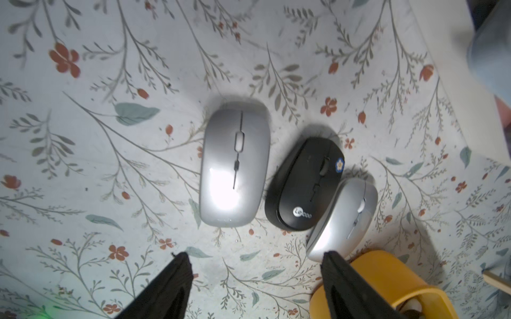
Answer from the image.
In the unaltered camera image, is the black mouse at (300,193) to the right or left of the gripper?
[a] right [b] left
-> a
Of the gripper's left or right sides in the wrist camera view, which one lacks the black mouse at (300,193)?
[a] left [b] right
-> a
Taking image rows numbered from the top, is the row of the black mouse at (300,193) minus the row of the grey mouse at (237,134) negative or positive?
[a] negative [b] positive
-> b
